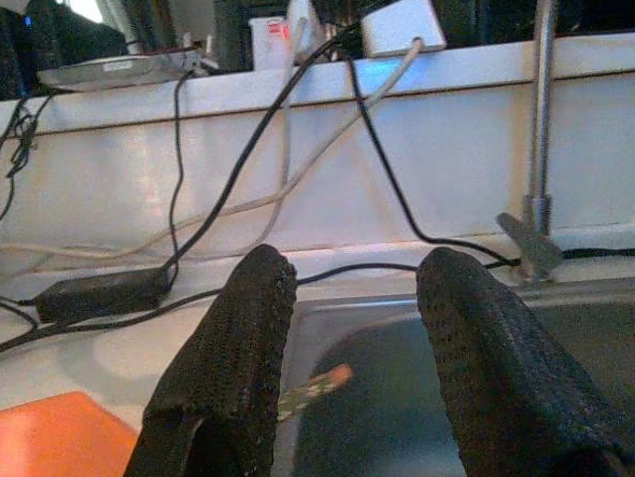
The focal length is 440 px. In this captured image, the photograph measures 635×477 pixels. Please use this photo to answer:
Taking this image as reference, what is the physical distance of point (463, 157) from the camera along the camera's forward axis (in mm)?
473

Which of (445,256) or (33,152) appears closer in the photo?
(445,256)

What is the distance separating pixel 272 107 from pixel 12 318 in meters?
0.384

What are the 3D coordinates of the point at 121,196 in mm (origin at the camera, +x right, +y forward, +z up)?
(-229, 507, 49)

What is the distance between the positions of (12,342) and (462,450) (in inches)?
18.23

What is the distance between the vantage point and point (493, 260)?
47.8cm

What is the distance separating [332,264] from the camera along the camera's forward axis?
50.3 centimetres

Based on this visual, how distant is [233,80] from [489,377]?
1.455 ft

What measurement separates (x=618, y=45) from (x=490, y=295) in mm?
471

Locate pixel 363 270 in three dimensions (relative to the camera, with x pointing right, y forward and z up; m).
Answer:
(0.053, 0.500, -0.038)

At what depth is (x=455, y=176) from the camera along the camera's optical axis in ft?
1.570

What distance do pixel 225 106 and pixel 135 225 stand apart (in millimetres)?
181

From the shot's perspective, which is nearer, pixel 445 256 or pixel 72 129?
pixel 445 256

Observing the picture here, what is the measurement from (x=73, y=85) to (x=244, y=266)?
436 millimetres

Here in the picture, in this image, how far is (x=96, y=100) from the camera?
46.6cm

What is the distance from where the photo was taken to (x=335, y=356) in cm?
37.9

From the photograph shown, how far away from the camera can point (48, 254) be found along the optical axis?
525 mm

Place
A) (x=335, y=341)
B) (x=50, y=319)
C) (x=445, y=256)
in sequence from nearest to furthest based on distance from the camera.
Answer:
(x=445, y=256) → (x=335, y=341) → (x=50, y=319)

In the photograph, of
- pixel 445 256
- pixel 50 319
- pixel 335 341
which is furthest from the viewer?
pixel 50 319

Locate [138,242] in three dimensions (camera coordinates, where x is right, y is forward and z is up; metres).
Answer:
(-0.214, 0.520, -0.006)

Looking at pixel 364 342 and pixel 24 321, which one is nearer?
pixel 364 342

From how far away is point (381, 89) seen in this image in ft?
1.362

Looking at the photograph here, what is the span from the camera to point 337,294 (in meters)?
0.473
